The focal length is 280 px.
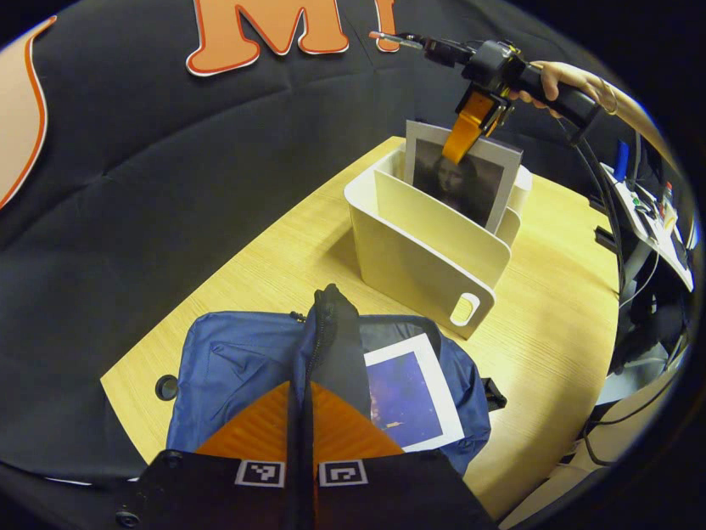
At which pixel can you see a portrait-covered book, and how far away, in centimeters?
(470,187), 33.4 centimeters

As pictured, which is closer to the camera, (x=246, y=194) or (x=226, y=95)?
(x=226, y=95)

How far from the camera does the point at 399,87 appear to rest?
0.67 metres

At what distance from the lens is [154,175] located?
268mm

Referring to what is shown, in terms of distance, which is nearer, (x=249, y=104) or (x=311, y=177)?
(x=249, y=104)

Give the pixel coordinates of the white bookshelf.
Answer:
(418, 255)

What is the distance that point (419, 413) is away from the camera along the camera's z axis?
0.26 metres

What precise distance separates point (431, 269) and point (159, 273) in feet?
1.36

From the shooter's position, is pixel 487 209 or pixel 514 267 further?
pixel 514 267

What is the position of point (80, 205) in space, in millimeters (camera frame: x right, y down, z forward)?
(-315, -91, 191)

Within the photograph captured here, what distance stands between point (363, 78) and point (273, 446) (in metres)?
0.74

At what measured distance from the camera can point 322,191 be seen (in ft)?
2.04

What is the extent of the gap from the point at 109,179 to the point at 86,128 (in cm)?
8.6

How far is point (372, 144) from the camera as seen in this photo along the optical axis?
723 mm

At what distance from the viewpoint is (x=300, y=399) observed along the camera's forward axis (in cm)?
11.5

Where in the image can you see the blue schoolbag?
[232,364]

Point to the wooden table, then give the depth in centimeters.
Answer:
(275, 255), 51.2 centimeters

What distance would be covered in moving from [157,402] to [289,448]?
0.44 meters

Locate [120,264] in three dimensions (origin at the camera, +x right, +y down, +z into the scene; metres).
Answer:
(-0.333, -0.005, 0.288)

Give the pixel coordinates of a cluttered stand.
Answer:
(649, 212)

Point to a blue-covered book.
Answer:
[410,390]

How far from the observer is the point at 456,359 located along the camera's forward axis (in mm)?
333

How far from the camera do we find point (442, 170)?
340 mm
